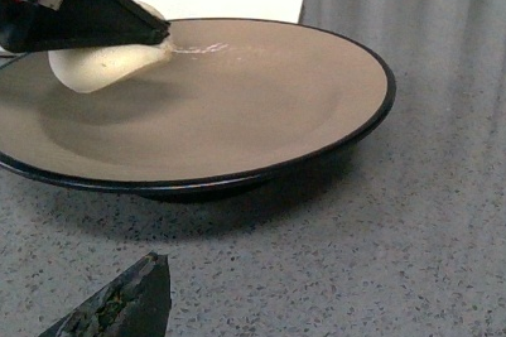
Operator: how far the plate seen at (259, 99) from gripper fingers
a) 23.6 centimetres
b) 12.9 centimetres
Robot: a
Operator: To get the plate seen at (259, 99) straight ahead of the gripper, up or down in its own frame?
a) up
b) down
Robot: b
